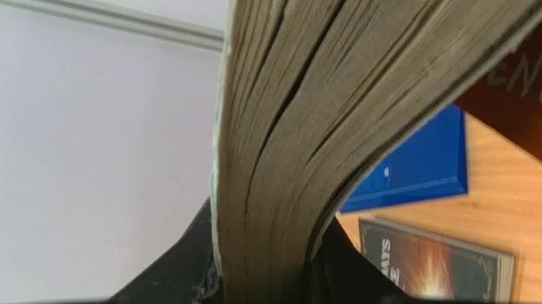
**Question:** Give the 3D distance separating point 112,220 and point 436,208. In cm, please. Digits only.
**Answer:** 55.8

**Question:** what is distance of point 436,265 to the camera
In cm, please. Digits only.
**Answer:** 52.7

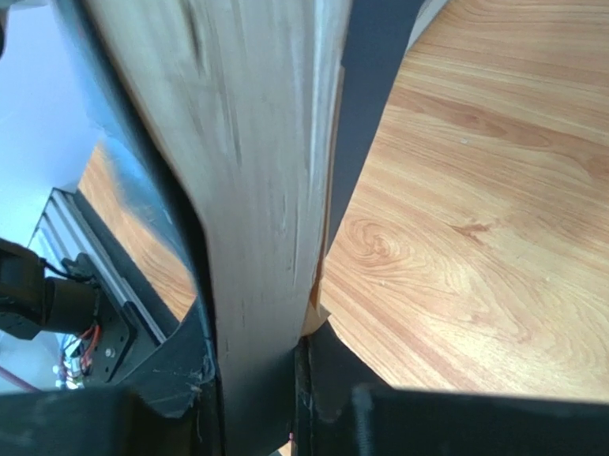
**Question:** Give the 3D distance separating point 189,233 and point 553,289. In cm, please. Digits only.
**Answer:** 24.6

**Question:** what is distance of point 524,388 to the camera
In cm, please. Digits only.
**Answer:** 27.0

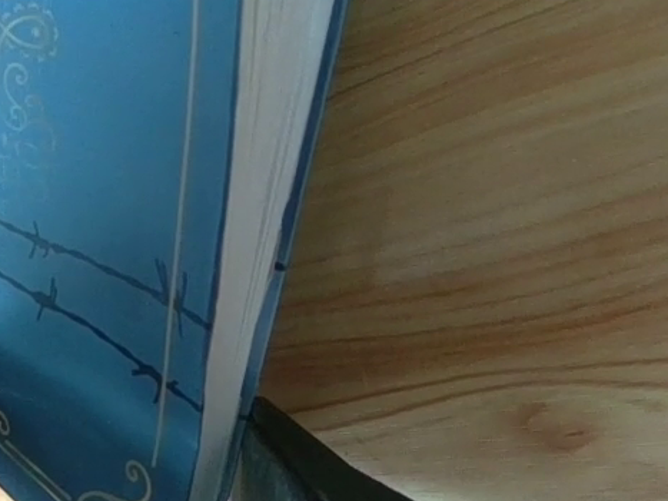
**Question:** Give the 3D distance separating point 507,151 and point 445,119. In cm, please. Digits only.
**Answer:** 0.8

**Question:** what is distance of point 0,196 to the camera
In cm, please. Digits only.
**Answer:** 11.2

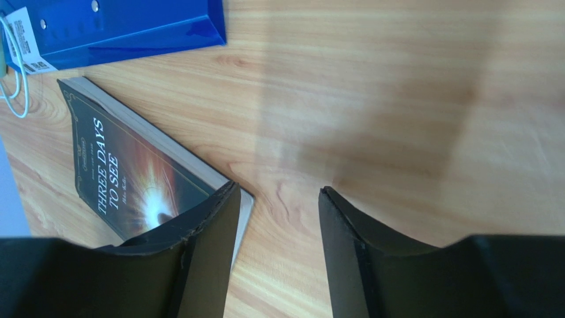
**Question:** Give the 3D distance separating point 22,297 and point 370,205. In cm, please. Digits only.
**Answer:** 14.0

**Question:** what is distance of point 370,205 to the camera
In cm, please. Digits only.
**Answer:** 14.8

